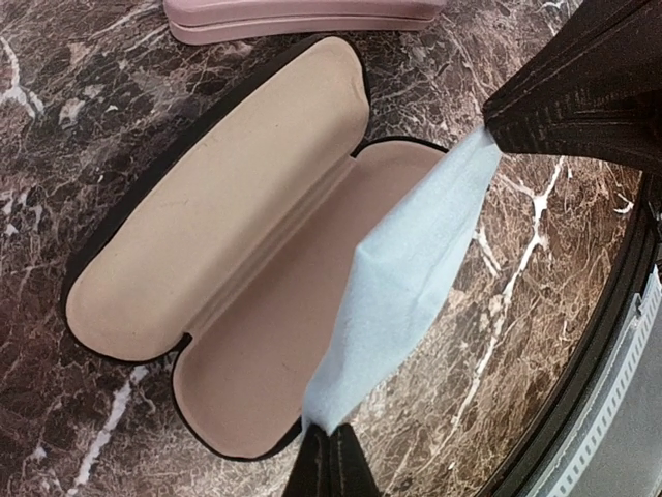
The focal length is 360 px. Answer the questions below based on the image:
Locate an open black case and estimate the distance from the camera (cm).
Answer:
(239, 239), 14.4 cm

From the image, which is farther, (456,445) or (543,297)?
(543,297)

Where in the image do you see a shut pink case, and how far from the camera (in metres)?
[299,12], 0.152 metres

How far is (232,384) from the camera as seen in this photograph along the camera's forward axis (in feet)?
0.431

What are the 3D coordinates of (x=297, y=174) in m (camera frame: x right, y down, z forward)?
(-0.011, -0.032, 0.149)

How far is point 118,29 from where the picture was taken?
142mm

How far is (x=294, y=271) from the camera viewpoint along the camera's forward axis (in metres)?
0.157

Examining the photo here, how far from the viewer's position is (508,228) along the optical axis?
0.675 feet

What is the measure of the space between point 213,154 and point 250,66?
8.2 cm

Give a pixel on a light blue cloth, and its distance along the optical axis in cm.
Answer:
[414,280], 11.3 cm

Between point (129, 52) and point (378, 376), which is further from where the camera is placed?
point (129, 52)

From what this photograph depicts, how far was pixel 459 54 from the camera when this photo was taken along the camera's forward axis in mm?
208

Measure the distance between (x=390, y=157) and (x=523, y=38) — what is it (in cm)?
21.2

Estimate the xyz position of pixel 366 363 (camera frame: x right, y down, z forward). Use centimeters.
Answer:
(1.3, 3.2, 9.6)

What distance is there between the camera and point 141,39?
146mm

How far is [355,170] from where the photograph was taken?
0.165m

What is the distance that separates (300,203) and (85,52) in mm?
141

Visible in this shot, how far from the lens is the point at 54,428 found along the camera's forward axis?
120mm

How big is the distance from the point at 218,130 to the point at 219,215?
34mm

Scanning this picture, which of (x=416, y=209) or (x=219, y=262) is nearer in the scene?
(x=416, y=209)
